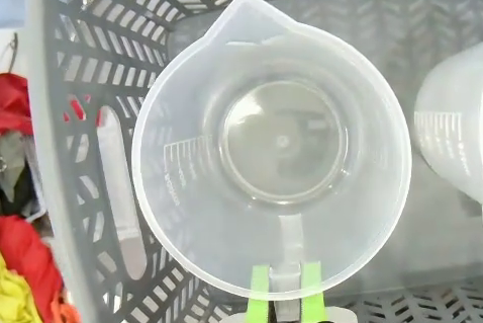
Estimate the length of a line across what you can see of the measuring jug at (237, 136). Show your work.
Real span ≈ 9.3 cm
Endpoints: (156, 82), (387, 236)
Apparent span = √((387 - 156)² + (236 - 82)²) = 278 px
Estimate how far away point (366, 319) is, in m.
0.210
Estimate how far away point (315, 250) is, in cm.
15.4
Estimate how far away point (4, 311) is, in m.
1.086
